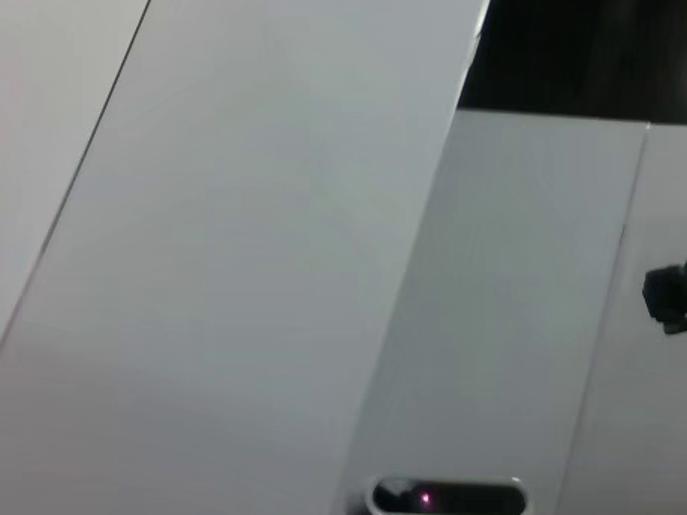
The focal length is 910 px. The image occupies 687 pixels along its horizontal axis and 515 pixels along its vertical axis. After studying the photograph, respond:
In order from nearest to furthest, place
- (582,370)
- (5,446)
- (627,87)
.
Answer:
1. (5,446)
2. (582,370)
3. (627,87)

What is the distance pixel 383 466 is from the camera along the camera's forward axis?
141.1cm

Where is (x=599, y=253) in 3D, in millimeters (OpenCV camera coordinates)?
(417, -6, 1519)

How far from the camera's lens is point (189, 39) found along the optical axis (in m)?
1.11

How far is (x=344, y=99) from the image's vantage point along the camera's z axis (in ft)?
3.57

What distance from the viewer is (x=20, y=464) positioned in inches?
37.56

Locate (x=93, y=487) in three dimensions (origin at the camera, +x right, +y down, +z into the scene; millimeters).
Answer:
(-261, 241, 948)

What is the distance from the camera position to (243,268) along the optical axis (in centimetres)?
102.3

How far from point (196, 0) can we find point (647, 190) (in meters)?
0.83

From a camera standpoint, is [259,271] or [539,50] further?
[539,50]

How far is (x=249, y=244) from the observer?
1.03 meters

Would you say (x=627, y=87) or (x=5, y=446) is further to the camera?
(x=627, y=87)

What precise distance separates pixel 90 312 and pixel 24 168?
0.566ft

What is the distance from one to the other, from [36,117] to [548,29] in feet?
10.55

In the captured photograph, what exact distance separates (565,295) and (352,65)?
0.60 m

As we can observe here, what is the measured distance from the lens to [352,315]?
3.304ft

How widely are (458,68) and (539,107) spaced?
9.087ft

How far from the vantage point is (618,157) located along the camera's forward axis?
1.59 meters

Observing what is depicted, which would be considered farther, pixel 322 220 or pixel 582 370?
pixel 582 370

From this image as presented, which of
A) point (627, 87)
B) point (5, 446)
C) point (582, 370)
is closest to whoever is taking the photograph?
point (5, 446)

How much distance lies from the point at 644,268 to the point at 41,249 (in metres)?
0.95

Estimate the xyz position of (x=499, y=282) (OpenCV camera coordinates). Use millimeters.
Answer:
(255, 41, 1512)

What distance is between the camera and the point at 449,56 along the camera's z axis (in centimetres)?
110.2
